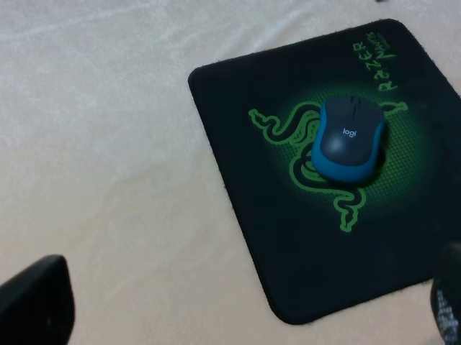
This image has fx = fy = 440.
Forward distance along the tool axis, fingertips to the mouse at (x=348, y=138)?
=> 24.8 centimeters.
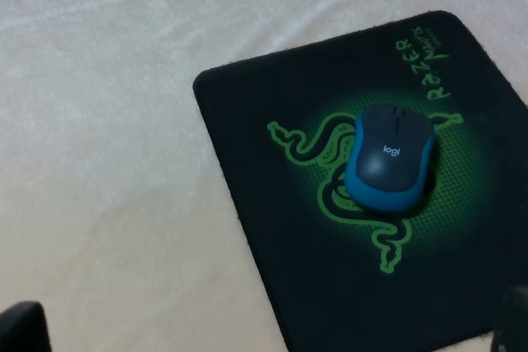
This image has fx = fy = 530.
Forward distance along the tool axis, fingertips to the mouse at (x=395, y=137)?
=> 26.2 centimeters.
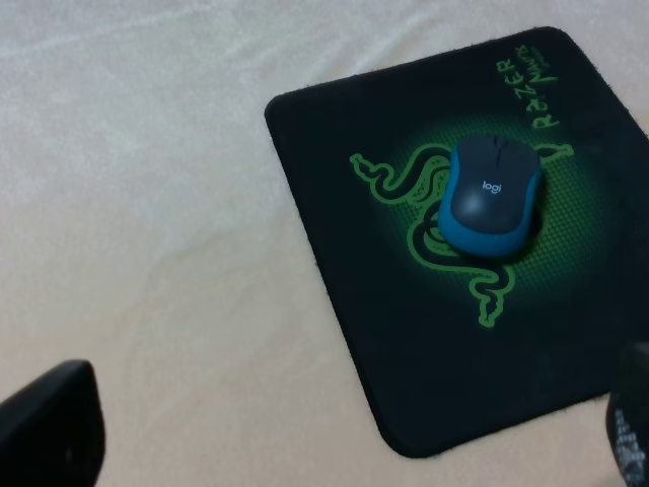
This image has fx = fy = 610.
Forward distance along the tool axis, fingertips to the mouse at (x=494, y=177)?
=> 25.9 centimeters.
